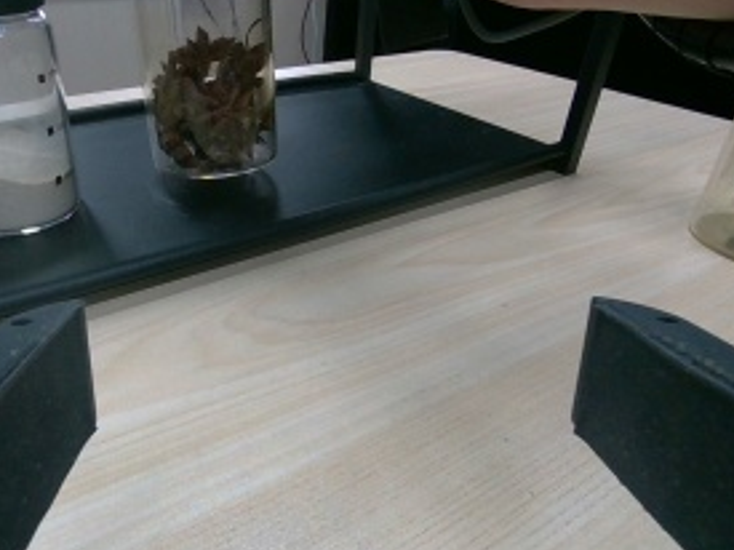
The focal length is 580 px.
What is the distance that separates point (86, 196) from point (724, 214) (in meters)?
0.297

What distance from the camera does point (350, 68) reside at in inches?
22.80

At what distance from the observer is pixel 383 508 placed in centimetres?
15.0

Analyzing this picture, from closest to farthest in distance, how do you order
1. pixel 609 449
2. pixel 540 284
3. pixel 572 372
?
1. pixel 609 449
2. pixel 572 372
3. pixel 540 284

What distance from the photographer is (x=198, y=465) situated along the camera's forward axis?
0.503 feet

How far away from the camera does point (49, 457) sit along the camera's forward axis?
3.08 inches

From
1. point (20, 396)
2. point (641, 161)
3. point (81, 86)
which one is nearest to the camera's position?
point (20, 396)

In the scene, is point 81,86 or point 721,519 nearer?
point 721,519

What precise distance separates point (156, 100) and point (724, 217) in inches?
10.50

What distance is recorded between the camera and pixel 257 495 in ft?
0.487

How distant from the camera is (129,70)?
1.514 meters

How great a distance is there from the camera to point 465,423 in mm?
180

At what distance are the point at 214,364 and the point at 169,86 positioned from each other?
0.142 metres

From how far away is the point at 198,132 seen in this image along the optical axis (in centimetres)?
26.8

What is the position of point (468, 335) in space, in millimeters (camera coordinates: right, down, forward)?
(36, 22, 218)

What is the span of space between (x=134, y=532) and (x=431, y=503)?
0.249 feet

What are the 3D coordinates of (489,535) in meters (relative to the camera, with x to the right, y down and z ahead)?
(0.030, 0.065, 0.148)

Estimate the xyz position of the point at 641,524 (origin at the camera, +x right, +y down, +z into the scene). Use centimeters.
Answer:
(6.9, 6.4, 15.7)

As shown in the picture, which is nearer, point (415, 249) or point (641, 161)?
point (415, 249)

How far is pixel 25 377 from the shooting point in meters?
0.070

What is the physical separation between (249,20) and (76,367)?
0.215 m

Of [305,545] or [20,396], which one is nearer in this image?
[20,396]

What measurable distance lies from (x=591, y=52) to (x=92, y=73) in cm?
147.4
